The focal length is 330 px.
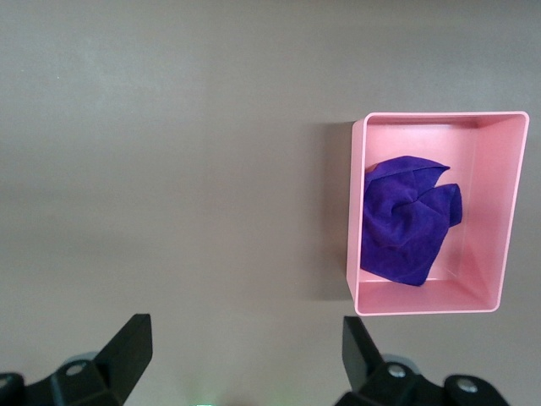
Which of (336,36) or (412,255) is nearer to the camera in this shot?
(336,36)

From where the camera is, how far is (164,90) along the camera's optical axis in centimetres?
54.5

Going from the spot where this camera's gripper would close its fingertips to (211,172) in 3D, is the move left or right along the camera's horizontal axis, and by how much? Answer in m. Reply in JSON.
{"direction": "left", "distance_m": 0.096}

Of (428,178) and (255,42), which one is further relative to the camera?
(428,178)

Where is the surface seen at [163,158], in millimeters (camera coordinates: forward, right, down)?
(570, -190, -80)

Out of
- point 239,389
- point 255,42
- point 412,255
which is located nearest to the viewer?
point 255,42

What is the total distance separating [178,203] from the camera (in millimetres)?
588

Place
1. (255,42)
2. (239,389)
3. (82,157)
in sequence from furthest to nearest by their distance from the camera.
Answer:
(239,389) → (82,157) → (255,42)

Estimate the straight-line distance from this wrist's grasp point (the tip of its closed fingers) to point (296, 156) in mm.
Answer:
437

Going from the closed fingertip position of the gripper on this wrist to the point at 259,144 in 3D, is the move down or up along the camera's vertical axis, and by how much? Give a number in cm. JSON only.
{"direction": "up", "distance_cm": 16.4}

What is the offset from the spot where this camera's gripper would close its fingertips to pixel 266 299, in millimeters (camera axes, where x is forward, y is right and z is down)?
(470, -1, 125)

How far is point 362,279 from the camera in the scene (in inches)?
24.76

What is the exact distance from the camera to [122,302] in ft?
2.064

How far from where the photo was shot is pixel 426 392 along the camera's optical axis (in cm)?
10.1

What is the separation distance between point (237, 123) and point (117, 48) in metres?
0.227

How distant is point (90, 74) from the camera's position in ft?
1.764

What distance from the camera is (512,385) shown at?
68.6 cm

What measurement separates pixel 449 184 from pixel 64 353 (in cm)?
81.3

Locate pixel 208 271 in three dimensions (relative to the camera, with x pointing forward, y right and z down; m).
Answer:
(0.618, -0.121, 0.128)

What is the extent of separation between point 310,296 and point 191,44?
1.629ft

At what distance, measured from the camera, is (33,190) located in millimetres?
578

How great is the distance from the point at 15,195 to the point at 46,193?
56 millimetres

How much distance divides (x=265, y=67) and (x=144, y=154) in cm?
25.5

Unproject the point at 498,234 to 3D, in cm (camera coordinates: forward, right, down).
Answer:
(53.1, 37.0, 5.0)

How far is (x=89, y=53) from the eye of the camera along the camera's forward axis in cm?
53.1

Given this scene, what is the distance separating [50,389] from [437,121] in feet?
2.006
